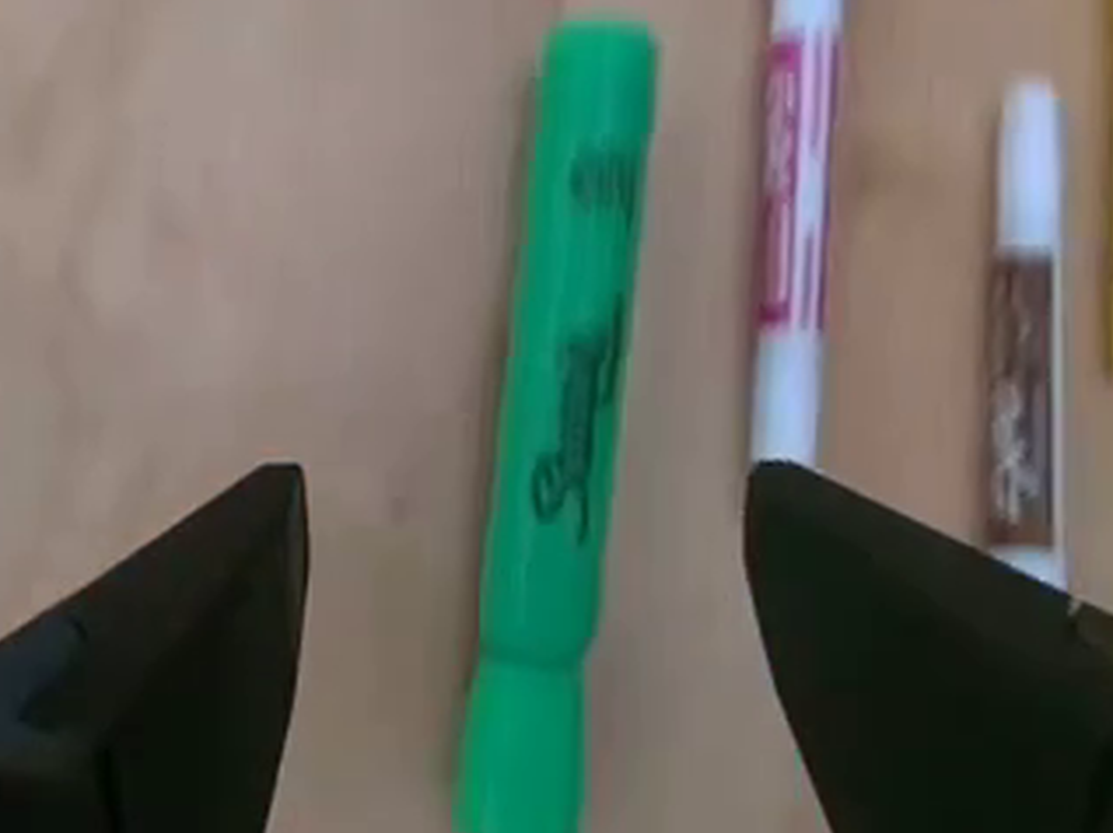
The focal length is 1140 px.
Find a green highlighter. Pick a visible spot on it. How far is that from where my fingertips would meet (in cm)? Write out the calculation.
Where the fingertips would meet: at (537, 523), depth: about 11.0 cm
Green highlighter: at (554, 474), depth: about 15.6 cm
Forward = object depth - fingertip depth = 15.6 - 11.0 = 4.6 cm
Right of the fingertips: about 0.7 cm
Down from the fingertips: about 0.1 cm
Distance = sqrt(forward^2 + right^2 + down^2) = sqrt(4.6^2 + 0.7^2 + 0.1^2) = 4.7 cm
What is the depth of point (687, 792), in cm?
16.9
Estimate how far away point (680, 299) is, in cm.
18.1
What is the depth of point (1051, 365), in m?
0.185
